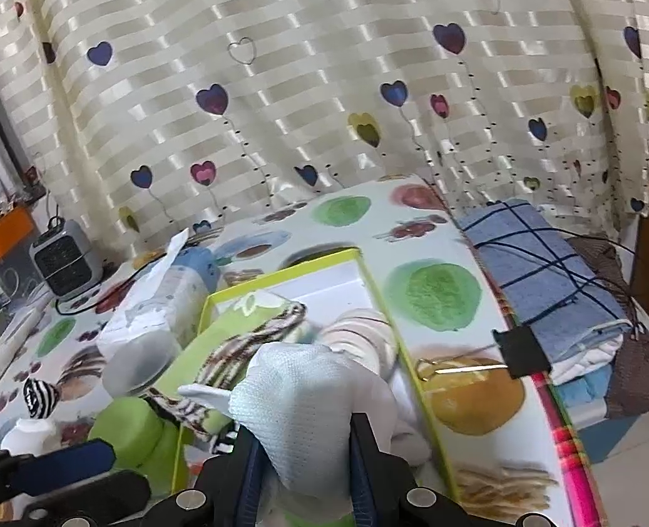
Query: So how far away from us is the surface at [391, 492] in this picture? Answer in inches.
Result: 3.0 inches
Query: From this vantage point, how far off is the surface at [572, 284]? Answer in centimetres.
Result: 53.8 centimetres
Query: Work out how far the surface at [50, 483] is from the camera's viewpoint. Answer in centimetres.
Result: 13.0 centimetres
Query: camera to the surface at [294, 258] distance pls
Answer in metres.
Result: 0.463 metres
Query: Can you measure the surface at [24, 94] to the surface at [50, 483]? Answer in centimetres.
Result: 75.8 centimetres
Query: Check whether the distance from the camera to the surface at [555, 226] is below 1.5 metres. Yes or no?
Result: yes
